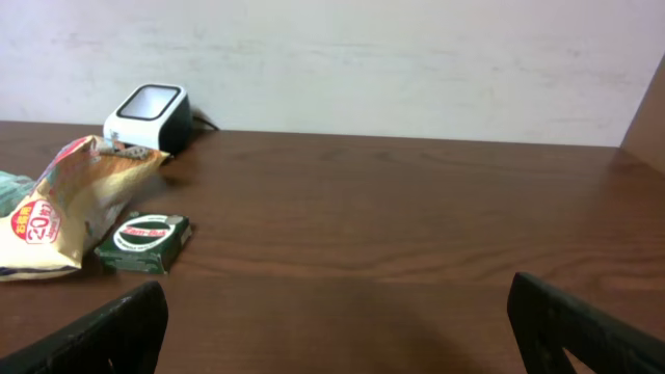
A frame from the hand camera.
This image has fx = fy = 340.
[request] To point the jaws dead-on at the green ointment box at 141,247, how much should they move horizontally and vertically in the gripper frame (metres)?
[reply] Shift 0.177 m left and 0.112 m down.
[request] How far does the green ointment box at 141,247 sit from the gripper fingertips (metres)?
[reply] It's 0.281 m.
